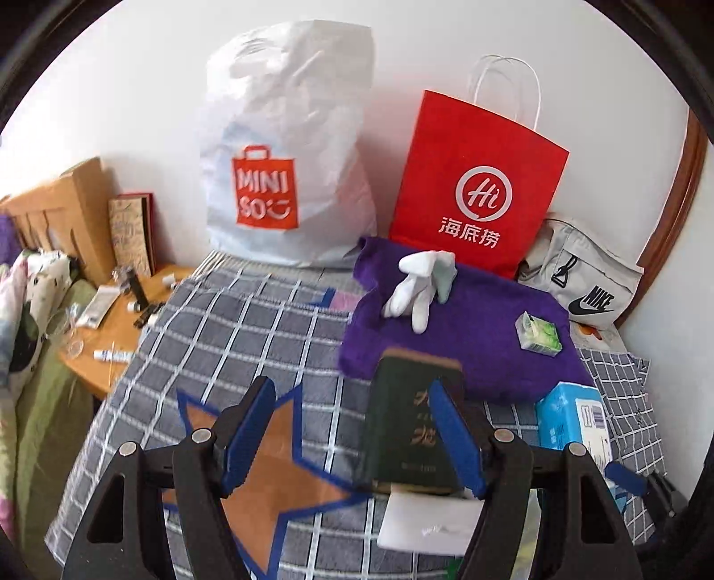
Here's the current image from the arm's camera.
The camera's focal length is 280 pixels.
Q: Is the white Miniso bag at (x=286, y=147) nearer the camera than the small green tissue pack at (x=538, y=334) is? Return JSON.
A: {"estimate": true}
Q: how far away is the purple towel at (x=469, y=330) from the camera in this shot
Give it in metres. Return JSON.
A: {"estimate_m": 0.351}
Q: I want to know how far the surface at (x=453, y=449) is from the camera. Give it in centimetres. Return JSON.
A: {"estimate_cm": 8.5}
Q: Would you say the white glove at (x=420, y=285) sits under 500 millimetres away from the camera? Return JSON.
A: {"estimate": true}
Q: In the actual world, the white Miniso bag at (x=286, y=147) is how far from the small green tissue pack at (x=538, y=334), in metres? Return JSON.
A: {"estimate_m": 0.402}
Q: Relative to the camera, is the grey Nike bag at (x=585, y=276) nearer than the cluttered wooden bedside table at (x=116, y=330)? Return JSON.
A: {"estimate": true}
